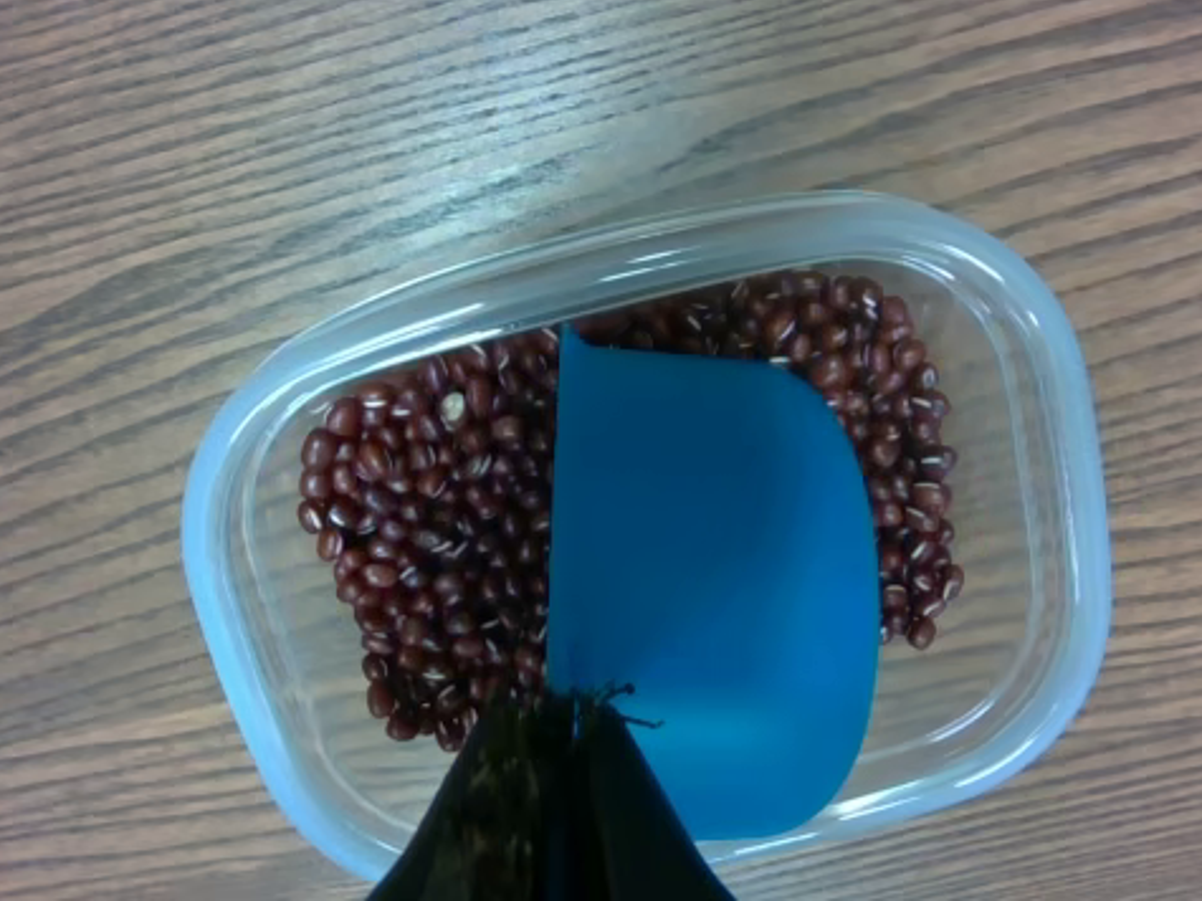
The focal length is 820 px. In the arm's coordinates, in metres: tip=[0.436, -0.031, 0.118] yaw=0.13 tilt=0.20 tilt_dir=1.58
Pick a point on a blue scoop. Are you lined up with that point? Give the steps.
Blue scoop: at (717, 611)
Spot straight below the gripper: (569, 692)
Gap right in the picture: about 0.020 m
Gap up in the picture: about 0.008 m
Picture right, in the arm's axes = (cos(yaw), sin(yaw)) = (cos(0.13), sin(0.13)) = (0.992, 0.130)
Picture up, in the arm's axes = (-sin(yaw), cos(yaw)) = (-0.130, 0.992)
Move = gap right * picture right + gap up * picture up = 0.020 * (0.992, 0.130) + 0.008 * (-0.130, 0.992) = (0.019, 0.011) m
Target = tip + move = (0.436, -0.031) + (0.019, 0.011) = (0.455, -0.020) m
Distance to move = sqrt(0.019^2 + 0.011^2) = 0.022 m
Lined up (within 0.02 m)? 0.022 >= 0.02, so no
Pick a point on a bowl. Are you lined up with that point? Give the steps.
Bowl: at (317, 750)
Spot straight below the gripper: (569, 692)
Gap right in the picture: about -0.048 m
Gap up in the picture: about -0.040 m
Picture right, in the arm's axes = (cos(yaw), sin(yaw)) = (cos(0.13), sin(0.13)) = (0.992, 0.130)
Picture up, in the arm's axes = (-sin(yaw), cos(yaw)) = (-0.130, 0.992)
Move = gap right * picture right + gap up * picture up = -0.048 * (0.992, 0.130) + (-0.040) * (-0.130, 0.992) = (-0.042, -0.046) m
Target = tip + move = (0.436, -0.031) + (-0.042, -0.046) = (0.394, -0.077) m
Distance to move = sqrt((-0.042)^2 + (-0.046)^2) = 0.062 m
Lined up (within 0.02 m)? 0.062 >= 0.02, so no
